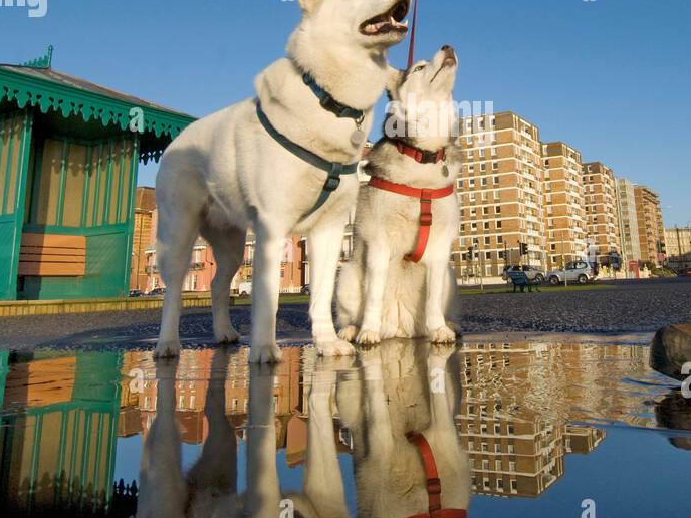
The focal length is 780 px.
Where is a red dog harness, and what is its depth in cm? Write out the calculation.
Position in the image: (416, 194)
Edge pixels: (411, 146), (420, 259)
Apparent size = sqrt((420 - 411)^2 + (259 - 146)^2) = 113 px
True size: about 24.2 cm
Depth = focal length * true size / apparent size = 780 * 24.2 / 113 = 167.0 cm
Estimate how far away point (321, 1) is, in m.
1.517
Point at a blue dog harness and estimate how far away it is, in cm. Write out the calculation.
Position in the image: (312, 156)
Edge pixels: (304, 72), (324, 203)
Apparent size = sqrt((324 - 304)^2 + (203 - 72)^2) = 133 px
True size: about 23.5 cm
Depth = focal length * true size / apparent size = 780 * 23.5 / 133 = 137.8 cm
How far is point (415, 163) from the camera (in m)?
1.666
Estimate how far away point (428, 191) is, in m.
1.659
